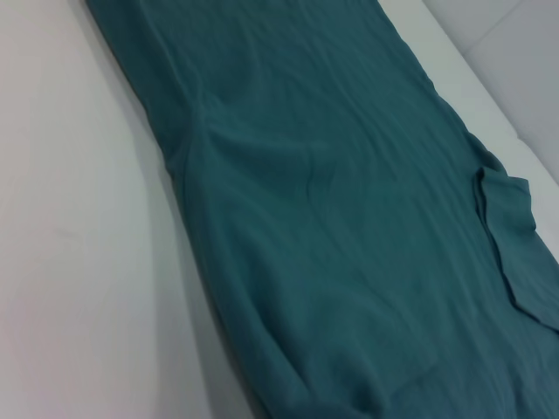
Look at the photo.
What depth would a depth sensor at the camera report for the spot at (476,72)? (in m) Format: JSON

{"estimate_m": 0.964}

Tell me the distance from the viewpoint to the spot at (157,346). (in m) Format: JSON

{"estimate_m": 0.203}

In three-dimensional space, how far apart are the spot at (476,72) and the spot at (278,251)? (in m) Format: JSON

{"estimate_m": 0.836}

